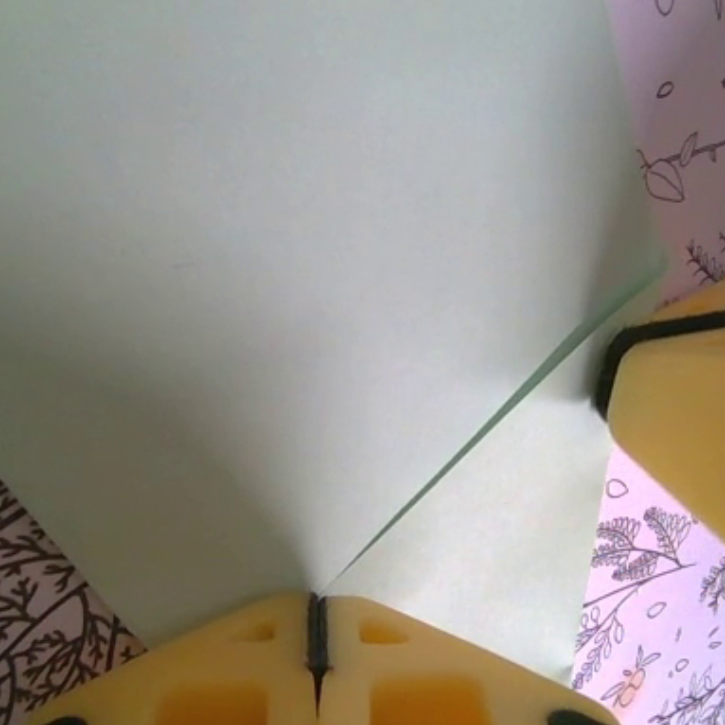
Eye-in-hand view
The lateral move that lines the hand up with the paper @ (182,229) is 0.014 m to the left.
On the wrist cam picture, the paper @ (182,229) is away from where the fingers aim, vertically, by 0.051 m up.
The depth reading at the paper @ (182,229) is 0.075 m.
